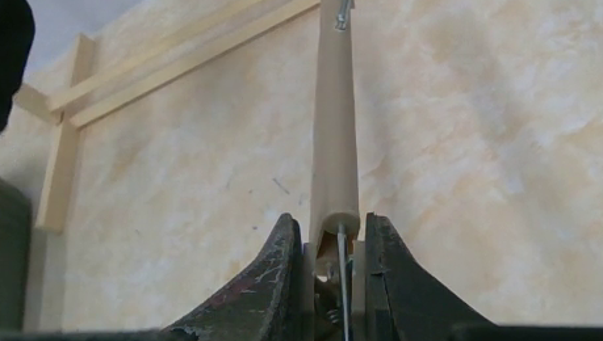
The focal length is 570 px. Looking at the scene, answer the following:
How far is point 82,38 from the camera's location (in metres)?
0.73

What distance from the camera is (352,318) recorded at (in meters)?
0.12

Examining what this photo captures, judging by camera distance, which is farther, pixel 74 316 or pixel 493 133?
pixel 74 316

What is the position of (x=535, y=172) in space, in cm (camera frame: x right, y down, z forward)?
(15.2, 0.1, 35.5)

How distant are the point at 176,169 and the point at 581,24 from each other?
367mm

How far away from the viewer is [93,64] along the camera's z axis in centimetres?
71.6

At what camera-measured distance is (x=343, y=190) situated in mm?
153

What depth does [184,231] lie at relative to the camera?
50.1cm

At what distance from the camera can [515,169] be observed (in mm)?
363

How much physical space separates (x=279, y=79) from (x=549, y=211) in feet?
0.91

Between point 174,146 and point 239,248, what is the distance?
0.15 metres

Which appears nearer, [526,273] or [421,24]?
[526,273]

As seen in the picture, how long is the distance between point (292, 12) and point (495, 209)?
292 millimetres

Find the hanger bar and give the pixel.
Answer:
[334,93]

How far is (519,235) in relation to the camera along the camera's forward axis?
1.126 feet

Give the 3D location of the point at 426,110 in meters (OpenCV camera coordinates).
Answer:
(0.095, -0.045, 0.423)

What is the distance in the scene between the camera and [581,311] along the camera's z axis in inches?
12.00

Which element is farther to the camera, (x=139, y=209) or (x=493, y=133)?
(x=139, y=209)
